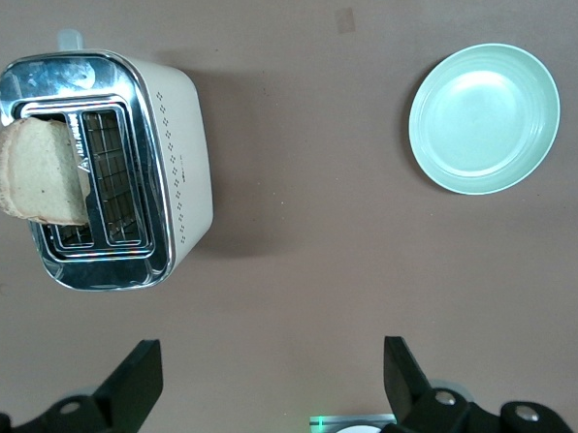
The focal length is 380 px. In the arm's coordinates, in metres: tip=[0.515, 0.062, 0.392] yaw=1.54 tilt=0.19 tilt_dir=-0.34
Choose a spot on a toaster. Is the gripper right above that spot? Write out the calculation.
Toaster: at (171, 162)
Spot straight below the gripper: (307, 173)
Error right in the image ≈ -0.139 m
Error up in the image ≈ 0.044 m
Image right, in the arm's axes = (cos(yaw), sin(yaw)) = (cos(1.54), sin(1.54)) = (0.031, 1.000)
Image up, in the arm's axes = (-sin(yaw), cos(yaw)) = (-1.000, 0.031)
Move = error right × image right + error up × image up = -0.139 × (0.031, 1.000) + 0.044 × (-1.000, 0.031) = (-0.048, -0.138) m
New position = tip + move = (0.515, 0.062) + (-0.048, -0.138) = (0.467, -0.076) m
Distance to move = √((-0.048)² + (-0.138)²) = 0.146 m
Lined up (within 0.02 m)? 0.146 ≥ 0.02, so no
